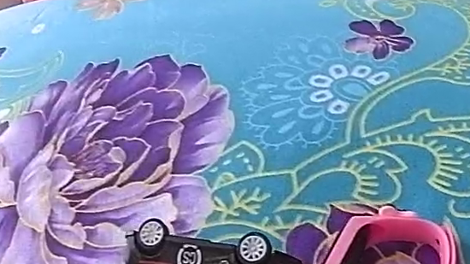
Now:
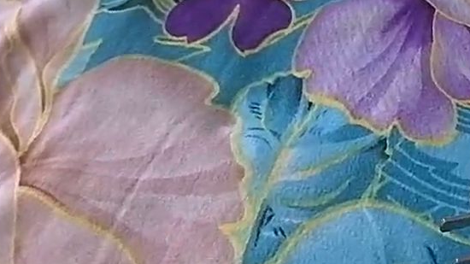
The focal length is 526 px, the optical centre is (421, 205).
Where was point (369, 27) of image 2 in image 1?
out of view
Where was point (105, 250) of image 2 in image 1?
out of view
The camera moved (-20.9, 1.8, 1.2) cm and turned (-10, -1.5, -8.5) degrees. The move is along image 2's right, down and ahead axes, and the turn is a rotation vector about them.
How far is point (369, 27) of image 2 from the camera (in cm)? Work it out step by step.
Match in image 1: out of view, so can't triangulate
Estimated depth ≈ 19.9 cm
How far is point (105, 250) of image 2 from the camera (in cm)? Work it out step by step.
Match in image 1: out of view, so can't triangulate
Estimated depth ≈ 13.7 cm
